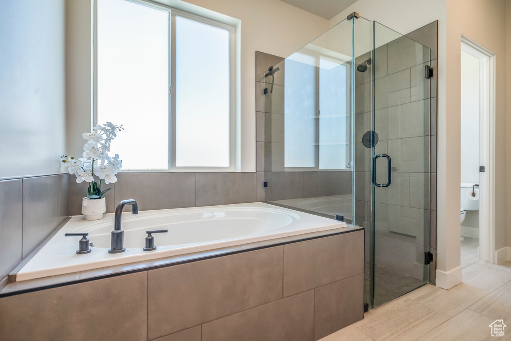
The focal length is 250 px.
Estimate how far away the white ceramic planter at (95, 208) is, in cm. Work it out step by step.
Edge pixels: (81, 208), (105, 208)
Actual span ≈ 15.9 cm
Apparent span = 105 - 81 = 24 px
Depth = focal length · actual span / apparent span = 250 · 15.9 / 24 = 165.6 cm
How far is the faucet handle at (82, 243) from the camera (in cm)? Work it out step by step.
Edge pixels: (65, 233), (90, 251)
Actual span ≈ 12.5 cm
Apparent span = √((90 - 65)² + (251 - 233)²) = 31 px
Depth = focal length · actual span / apparent span = 250 · 12.5 / 31 = 100.8 cm
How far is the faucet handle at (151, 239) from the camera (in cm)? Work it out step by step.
Edge pixels: (146, 231), (167, 231)
Actual span ≈ 9.0 cm
Apparent span = 167 - 146 = 21 px
Depth = focal length · actual span / apparent span = 250 · 9.0 / 21 = 107.1 cm
